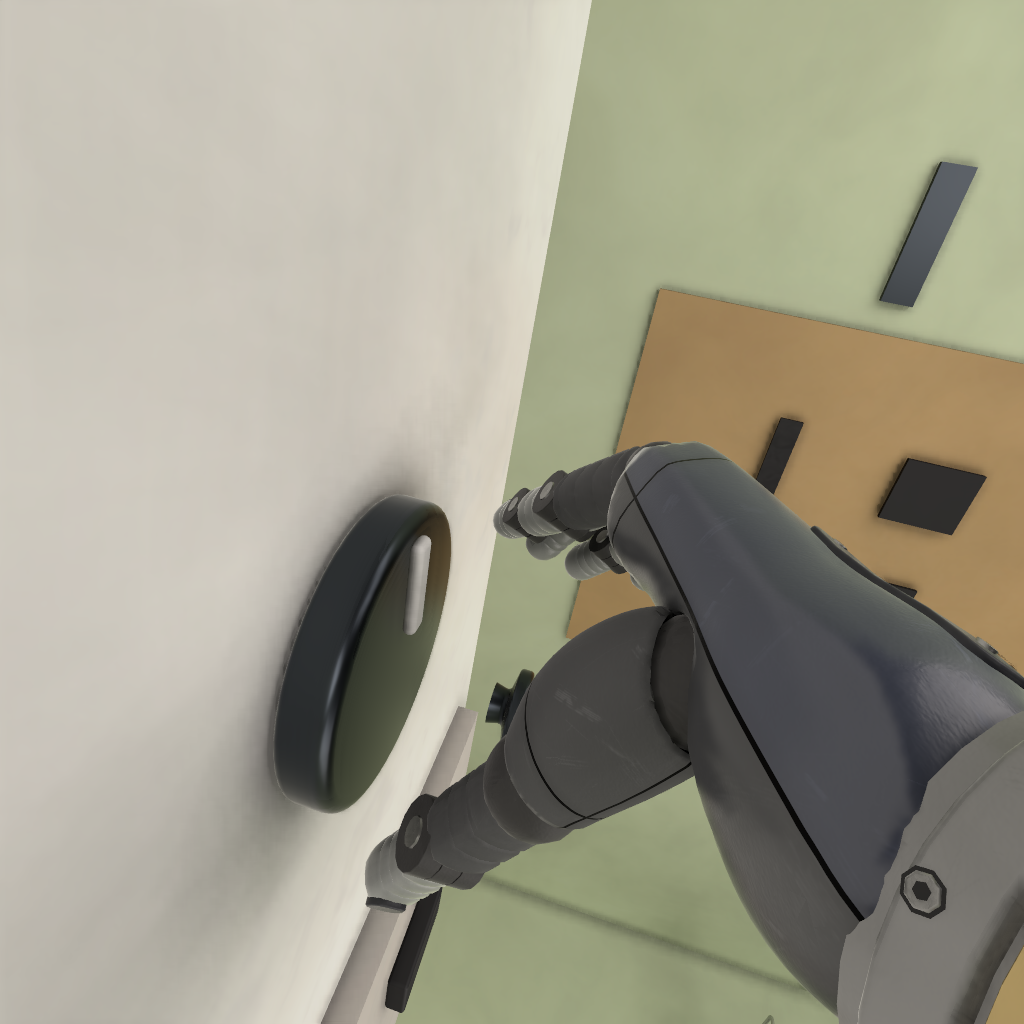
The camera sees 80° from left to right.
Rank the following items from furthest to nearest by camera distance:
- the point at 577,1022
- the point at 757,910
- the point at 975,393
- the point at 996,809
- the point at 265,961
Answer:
1. the point at 577,1022
2. the point at 975,393
3. the point at 265,961
4. the point at 757,910
5. the point at 996,809

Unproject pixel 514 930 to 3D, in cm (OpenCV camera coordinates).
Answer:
(0.8, 127.4, 183.5)

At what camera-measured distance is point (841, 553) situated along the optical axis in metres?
0.098

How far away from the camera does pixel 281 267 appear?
97 millimetres

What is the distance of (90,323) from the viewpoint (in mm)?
66

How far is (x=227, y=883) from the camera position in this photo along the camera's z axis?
0.137 metres

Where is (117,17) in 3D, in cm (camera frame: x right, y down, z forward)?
(-3.9, -4.9, 6.0)

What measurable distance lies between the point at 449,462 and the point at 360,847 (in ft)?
0.545

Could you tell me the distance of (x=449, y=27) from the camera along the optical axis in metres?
0.134

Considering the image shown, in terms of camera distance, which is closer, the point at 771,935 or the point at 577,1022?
the point at 771,935

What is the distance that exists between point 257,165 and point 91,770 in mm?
88

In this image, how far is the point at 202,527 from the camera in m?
0.095

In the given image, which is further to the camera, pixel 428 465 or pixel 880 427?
pixel 880 427

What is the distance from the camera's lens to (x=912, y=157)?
90.4cm

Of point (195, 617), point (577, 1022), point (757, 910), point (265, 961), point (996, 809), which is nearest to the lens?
point (996, 809)

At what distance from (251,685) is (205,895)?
4.7 cm

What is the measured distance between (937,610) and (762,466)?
1.535 feet

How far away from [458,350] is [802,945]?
18.0cm

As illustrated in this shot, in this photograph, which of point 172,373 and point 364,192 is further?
point 364,192

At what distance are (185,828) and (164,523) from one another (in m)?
0.065

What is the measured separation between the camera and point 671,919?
182.4 cm

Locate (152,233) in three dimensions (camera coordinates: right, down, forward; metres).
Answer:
(-0.042, -0.033, 0.071)

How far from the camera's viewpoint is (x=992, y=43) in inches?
32.69
